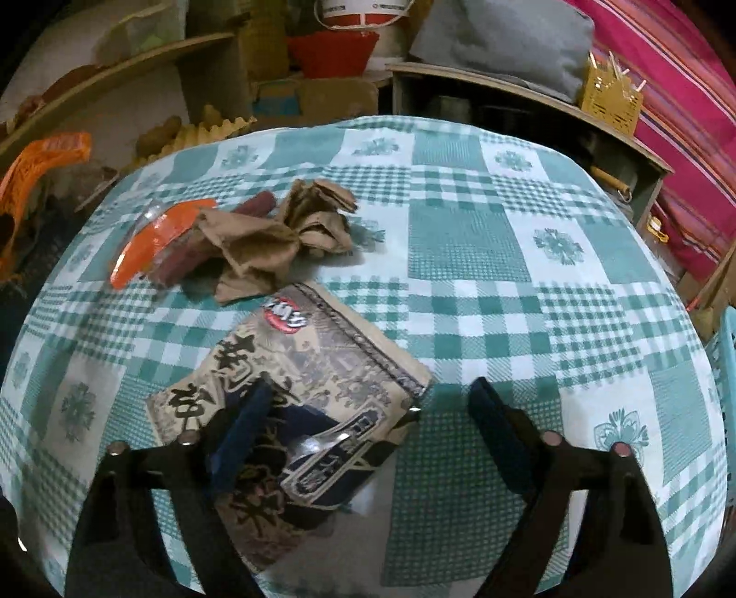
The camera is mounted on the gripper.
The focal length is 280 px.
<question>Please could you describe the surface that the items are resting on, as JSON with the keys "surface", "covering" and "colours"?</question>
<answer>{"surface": "table", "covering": "patchwork-style cloth with checks and flower motifs", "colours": ["green", "white"]}</answer>
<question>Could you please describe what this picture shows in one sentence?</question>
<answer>Two dark gripper devices reach over a table with a green and white patterned cloth, where a printed packet lies near some crumpled brown paper and an orange and dark red item, with shelves and a striped pink-red fabric behind.</answer>
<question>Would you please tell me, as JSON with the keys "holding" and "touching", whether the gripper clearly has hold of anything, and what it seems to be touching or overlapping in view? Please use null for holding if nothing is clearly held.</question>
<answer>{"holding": null, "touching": "the left gripper overlaps the printed packet in view, but contact is not clear"}</answer>
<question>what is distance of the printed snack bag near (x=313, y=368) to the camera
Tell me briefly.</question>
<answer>11.2cm, roughly.</answer>
